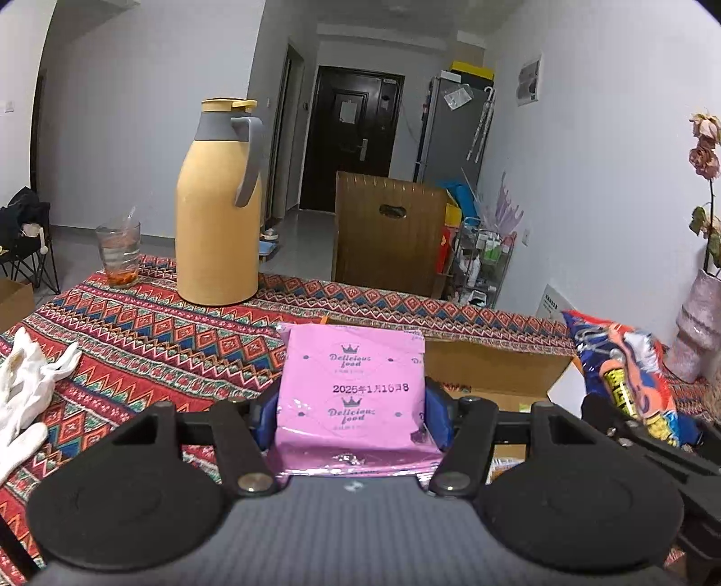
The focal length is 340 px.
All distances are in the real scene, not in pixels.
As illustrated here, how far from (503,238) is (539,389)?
5.914 ft

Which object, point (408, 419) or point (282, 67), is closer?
point (408, 419)

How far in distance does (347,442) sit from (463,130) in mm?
3092

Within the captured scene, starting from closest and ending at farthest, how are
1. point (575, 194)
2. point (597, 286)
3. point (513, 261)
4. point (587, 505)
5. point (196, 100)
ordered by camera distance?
point (587, 505) → point (597, 286) → point (575, 194) → point (513, 261) → point (196, 100)

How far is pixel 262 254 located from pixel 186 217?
231.3 centimetres

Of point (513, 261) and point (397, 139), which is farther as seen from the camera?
point (397, 139)

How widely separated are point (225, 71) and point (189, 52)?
44.1 centimetres

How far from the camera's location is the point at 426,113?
2647 millimetres

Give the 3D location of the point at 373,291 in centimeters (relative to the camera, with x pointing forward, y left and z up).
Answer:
(60.9, -3.2, 1.7)

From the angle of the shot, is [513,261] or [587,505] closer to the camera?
[587,505]

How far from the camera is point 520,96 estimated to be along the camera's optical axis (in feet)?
6.082

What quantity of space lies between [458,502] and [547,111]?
215.2 centimetres

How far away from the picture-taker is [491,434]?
0.261ft

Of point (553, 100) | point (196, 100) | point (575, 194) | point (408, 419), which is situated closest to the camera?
point (408, 419)

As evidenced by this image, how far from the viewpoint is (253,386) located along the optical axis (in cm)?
35.3

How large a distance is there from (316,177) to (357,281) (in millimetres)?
3863

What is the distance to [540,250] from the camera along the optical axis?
1.584 metres

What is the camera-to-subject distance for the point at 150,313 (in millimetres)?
439

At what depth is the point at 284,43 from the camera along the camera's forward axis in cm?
251.2

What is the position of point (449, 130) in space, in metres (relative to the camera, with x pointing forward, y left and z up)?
(2.611, -0.824, 1.503)

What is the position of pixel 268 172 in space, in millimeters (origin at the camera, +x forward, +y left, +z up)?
(3273, 912, 1348)

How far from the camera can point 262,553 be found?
1.54 inches

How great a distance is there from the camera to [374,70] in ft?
12.576
